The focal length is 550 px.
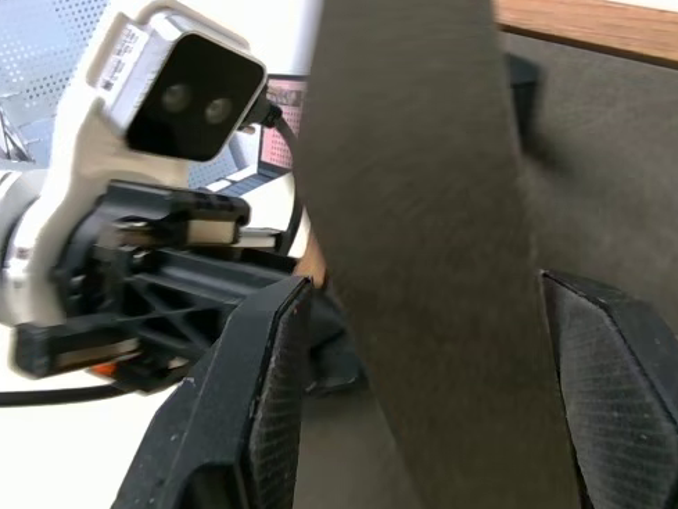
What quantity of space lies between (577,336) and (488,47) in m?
0.054

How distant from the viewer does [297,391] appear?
0.258 feet

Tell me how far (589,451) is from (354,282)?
0.152 ft

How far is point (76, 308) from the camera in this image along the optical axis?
0.542 ft

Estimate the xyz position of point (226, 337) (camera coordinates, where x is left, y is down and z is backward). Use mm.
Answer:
(15, 11, -76)

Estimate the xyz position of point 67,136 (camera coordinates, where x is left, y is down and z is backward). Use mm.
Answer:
(79, -35, -163)

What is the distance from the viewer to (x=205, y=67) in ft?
0.532

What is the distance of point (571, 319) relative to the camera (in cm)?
8.4

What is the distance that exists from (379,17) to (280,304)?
58mm

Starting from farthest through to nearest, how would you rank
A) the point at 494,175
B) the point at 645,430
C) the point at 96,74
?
1. the point at 96,74
2. the point at 494,175
3. the point at 645,430

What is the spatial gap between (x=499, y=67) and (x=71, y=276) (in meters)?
0.134

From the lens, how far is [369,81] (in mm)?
97

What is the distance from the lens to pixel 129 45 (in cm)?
15.7

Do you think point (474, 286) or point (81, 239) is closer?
point (474, 286)

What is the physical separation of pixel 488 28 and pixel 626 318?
0.059 metres

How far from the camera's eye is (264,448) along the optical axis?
0.215 feet

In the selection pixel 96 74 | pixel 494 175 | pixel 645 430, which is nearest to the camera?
pixel 645 430

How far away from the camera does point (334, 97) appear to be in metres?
0.097

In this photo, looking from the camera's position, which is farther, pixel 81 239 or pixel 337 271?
pixel 81 239

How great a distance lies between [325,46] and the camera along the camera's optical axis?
0.101 m

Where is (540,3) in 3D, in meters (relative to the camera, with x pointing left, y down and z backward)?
(-0.056, -0.070, -0.146)

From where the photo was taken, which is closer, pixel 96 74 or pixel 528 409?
pixel 528 409

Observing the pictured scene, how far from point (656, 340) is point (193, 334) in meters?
0.106
